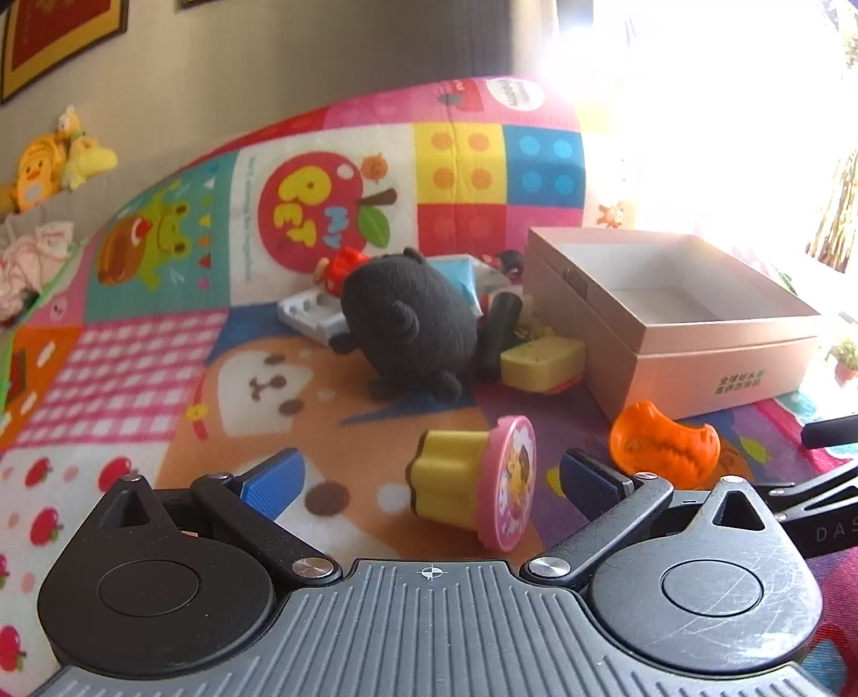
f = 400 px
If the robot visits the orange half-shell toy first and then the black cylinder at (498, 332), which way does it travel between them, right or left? left
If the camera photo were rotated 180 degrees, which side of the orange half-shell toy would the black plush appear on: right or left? right
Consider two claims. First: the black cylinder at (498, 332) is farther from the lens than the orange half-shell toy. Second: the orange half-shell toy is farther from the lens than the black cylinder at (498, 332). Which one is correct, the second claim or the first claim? the first claim
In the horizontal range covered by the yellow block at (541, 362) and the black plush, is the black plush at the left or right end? left
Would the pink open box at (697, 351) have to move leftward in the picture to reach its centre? yes
